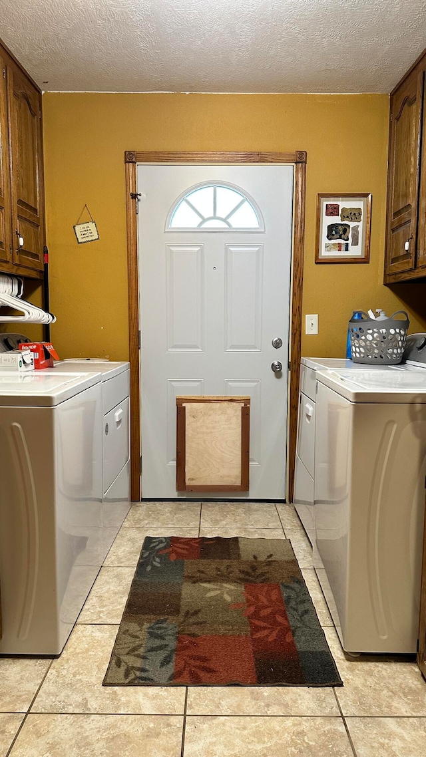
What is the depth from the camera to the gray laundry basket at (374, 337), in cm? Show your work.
Edge pixels: (347, 336), (407, 336)
Physical size across the view ≈ 30.1 cm
Size in the image = 407 - 347 = 60 px
Focal length ≈ 530 px
Distance from the camera = focal length × physical size / size in the image = 530 × 30.1 / 60 = 265.9 cm
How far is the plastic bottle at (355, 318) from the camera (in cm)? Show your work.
Edge pixels: (359, 311), (346, 358)
Physical size across the view ≈ 27.8 cm
Size in the image = √((359 - 346)² + (358 - 311)²) = 49 px
Distance from the camera = focal length × physical size / size in the image = 530 × 27.8 / 49 = 300.7 cm
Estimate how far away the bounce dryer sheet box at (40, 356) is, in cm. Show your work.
Edge pixels: (18, 350), (55, 350)
Physical size across the view ≈ 17.7 cm
Size in the image = 55 - 18 = 37 px
Distance from the camera = focal length × physical size / size in the image = 530 × 17.7 / 37 = 253.5 cm
